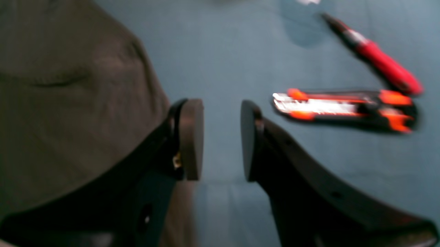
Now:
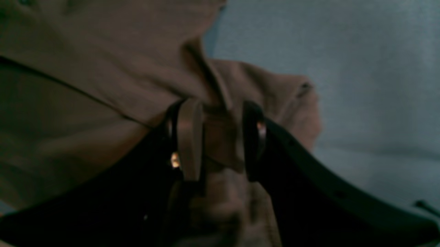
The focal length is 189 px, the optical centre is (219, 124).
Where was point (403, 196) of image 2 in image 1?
[268, 213]
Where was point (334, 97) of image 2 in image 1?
[210, 155]
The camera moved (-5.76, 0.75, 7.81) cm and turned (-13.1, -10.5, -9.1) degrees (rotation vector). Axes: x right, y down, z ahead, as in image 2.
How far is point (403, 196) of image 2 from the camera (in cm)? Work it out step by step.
Same point in image 1: (268, 213)
Lens distortion: small
With the camera's turn undone = (268, 213) rotated by (13.1, 10.5, 9.1) degrees = (290, 177)
Parallax in x = 290 - 403 = -113 px
Pixels from centre = 290 - 219 = 71 px
Depth = (focal length * move right - pixels from centre * move ahead) / parallax = (189 * (-5.76) - 71 * 7.81) / (-113) = (-1088.64 - 554.51) / (-113) = -1643.15 / (-113) = 14.5 cm
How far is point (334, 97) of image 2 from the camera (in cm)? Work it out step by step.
Same point in image 1: (210, 155)
Lens distortion: small
With the camera's turn undone = (210, 155) rotated by (13.1, 10.5, 9.1) degrees = (243, 113)
Parallax in x = 243 - 334 = -91 px
Pixels from centre = 243 - 219 = 24 px
Depth = (focal length * move right - pixels from centre * move ahead) / parallax = (189 * (-5.76) - 24 * 7.81) / (-91) = (-1088.64 - 187.44) / (-91) = -1276.08 / (-91) = 14.0 cm
